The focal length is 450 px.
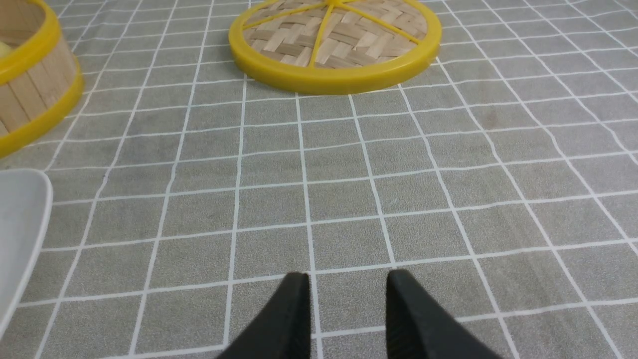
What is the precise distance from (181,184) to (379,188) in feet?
0.477

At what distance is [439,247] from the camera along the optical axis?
0.922ft

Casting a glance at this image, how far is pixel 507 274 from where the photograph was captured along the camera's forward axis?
26.4 centimetres

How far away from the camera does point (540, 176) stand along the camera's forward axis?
0.326m

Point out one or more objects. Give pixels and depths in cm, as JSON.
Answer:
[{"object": "lid", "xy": [334, 45], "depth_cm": 43.8}]

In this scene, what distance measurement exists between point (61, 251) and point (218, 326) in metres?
0.125

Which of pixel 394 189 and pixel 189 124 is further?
pixel 189 124

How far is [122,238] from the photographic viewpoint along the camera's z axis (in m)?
0.297

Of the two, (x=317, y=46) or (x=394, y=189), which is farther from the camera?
(x=317, y=46)

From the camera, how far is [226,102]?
418 millimetres

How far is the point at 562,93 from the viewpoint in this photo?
0.408m

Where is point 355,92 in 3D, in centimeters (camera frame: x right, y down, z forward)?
(2.5, -8.9, 42.1)

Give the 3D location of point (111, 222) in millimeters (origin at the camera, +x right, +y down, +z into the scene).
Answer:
(-147, 24, 308)

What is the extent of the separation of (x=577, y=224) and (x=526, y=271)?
0.188ft

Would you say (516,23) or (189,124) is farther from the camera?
(516,23)

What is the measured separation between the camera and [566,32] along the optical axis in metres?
0.500

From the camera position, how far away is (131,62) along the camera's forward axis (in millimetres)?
487

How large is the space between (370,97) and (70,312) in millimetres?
287
